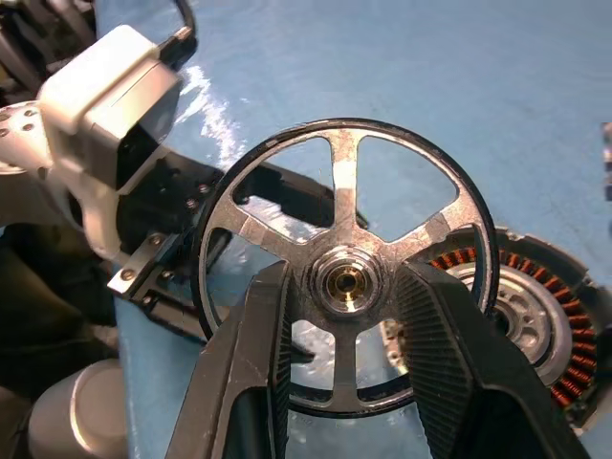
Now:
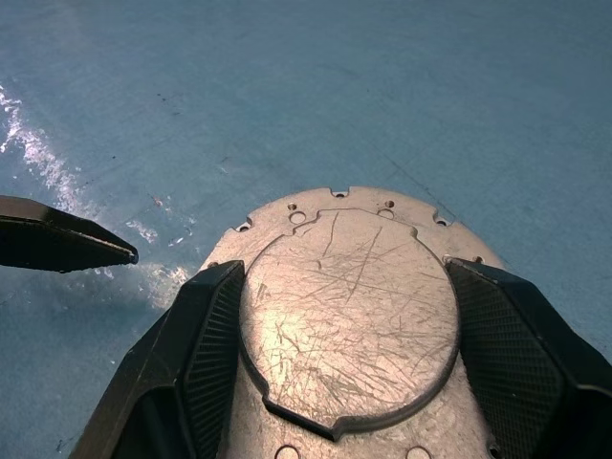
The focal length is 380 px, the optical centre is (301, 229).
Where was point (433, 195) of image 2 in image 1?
[581, 237]
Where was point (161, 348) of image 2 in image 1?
on the gripper
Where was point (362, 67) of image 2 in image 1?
[543, 107]
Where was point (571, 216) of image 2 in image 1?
out of view
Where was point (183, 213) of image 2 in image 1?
[372, 207]
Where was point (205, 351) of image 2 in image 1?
on the gripper
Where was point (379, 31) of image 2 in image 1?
[569, 71]
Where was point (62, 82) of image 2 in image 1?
[292, 87]
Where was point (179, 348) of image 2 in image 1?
on the gripper
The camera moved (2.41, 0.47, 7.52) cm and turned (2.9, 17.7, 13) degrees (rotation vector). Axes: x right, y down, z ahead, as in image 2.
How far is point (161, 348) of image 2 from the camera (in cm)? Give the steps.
Match in image 1: it moves with the camera, so can't triangulate
Depth ≈ 6.6 cm
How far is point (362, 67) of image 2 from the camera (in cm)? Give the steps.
Match in image 1: (543, 107)
Lens distortion: small
With the camera's turn undone = (543, 107) rotated by (-2.9, -17.7, -13) degrees = (374, 109)
Disparity in y = 109 - 67 = 42 px
Pixels from centre = 109 - 229 = -120 px
Depth = (focal length · move down - pixels from centre · move ahead) / disparity = (380 · 0.47 - (-120) · 7.52) / 42 = (178.6 - (-902.4)) / 42 = 1081 / 42 = 25.7 cm
